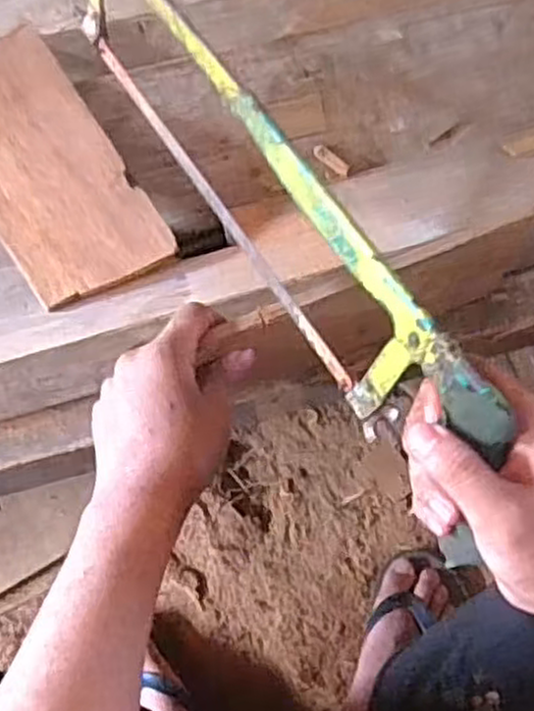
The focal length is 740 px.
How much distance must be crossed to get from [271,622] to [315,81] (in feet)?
1.727

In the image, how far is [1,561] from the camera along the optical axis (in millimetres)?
788

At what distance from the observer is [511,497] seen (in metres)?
0.309

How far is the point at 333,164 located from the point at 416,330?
1.117ft

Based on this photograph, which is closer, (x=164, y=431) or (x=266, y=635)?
(x=164, y=431)

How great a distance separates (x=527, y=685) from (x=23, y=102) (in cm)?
57.2

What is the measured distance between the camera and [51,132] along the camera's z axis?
1.893ft

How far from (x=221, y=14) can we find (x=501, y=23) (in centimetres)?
25.0

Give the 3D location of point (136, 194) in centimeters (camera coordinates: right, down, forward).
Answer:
(-9.8, -12.2, 56.9)

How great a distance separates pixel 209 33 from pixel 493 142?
27.0cm

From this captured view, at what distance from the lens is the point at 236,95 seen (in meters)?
0.406

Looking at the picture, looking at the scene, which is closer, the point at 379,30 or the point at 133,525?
the point at 133,525

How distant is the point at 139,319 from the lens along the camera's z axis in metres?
0.535

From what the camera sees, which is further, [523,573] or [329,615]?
[329,615]

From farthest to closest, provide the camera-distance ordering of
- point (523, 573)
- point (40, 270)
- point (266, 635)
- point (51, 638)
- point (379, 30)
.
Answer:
point (266, 635)
point (379, 30)
point (40, 270)
point (51, 638)
point (523, 573)

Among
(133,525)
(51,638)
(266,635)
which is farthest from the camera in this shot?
(266,635)

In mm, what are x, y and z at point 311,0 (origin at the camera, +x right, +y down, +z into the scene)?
(41, -317, 663)

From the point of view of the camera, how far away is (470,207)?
23.04 inches

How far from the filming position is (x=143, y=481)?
0.401m

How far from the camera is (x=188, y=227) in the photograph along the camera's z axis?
0.659 meters

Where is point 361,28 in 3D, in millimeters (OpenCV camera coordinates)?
(82, -279, 631)

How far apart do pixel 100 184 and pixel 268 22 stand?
0.726ft

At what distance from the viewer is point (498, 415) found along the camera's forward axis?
0.321m
